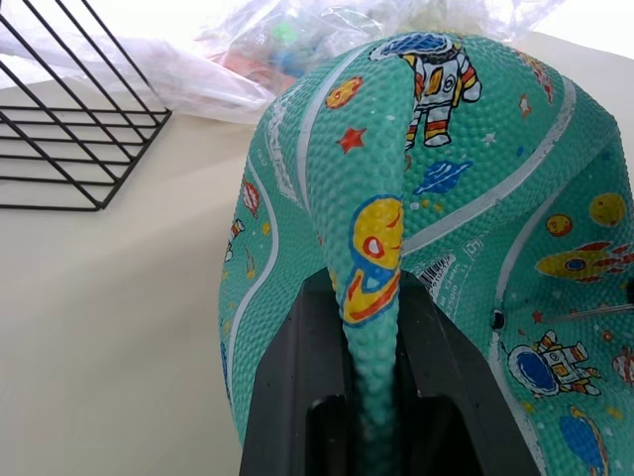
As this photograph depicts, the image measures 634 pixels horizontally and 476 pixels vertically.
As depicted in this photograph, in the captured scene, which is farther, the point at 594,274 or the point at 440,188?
the point at 594,274

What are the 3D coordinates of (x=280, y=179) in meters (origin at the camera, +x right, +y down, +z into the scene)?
(-0.009, -0.017, 0.109)

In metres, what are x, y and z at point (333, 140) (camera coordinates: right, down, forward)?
(0.004, -0.018, 0.071)

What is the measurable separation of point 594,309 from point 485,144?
0.085m

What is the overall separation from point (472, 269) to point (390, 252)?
7.9 cm

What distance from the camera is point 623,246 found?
133mm

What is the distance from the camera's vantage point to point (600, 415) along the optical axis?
119 mm

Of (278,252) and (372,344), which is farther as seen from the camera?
(278,252)

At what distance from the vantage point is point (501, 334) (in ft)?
0.457

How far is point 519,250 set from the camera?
141 mm

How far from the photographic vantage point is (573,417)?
11.8 centimetres

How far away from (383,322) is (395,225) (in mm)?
16

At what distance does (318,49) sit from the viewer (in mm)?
442

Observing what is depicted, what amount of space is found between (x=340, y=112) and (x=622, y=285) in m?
0.128

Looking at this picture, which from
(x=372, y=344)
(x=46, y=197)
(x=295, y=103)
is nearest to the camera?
(x=372, y=344)

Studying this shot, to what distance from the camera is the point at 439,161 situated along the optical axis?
96 mm

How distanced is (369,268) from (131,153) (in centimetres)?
35.4

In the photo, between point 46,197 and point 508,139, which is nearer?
point 508,139

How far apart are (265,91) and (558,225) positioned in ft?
1.036

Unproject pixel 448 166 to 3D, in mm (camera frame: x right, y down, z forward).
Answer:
(33, -18, 97)

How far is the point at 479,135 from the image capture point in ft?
0.314

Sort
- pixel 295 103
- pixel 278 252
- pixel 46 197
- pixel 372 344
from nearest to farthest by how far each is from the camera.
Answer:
pixel 372 344 → pixel 295 103 → pixel 278 252 → pixel 46 197

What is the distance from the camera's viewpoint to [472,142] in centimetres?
9.6
